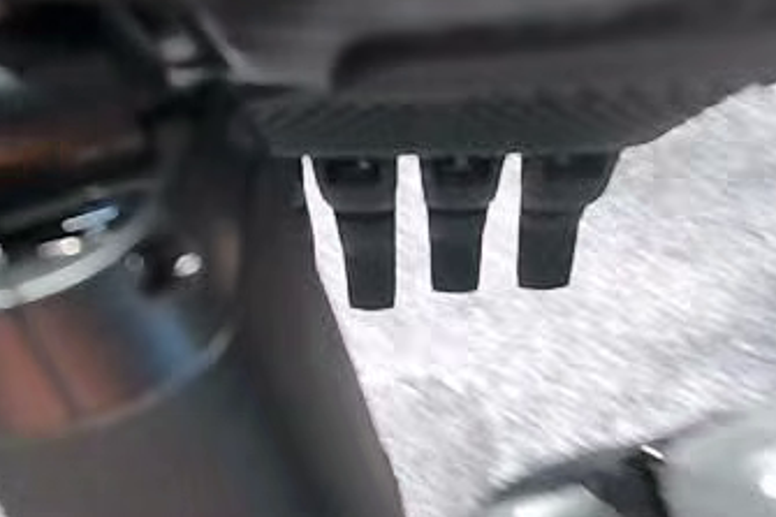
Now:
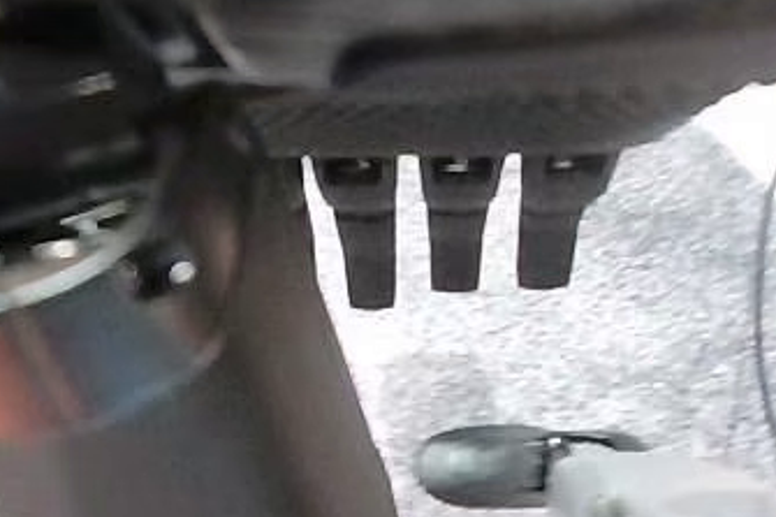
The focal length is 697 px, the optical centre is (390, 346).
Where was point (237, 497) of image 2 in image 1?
on the gripper
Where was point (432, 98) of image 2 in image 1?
on the gripper
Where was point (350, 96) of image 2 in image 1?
on the gripper
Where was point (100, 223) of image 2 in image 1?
moved
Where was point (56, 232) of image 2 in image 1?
on the gripper
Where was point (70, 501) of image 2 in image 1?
moved
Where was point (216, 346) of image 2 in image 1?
on the gripper
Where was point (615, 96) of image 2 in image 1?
on the gripper
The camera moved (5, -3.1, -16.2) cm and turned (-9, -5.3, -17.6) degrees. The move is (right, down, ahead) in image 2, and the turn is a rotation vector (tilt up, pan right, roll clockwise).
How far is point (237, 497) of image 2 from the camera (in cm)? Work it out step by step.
Same point in image 1: it moves with the camera, so can't triangulate
Depth by eye ≈ 7.0 cm
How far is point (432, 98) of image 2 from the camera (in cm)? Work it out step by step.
Same point in image 1: it moves with the camera, so can't triangulate
Depth by eye ≈ 6.1 cm
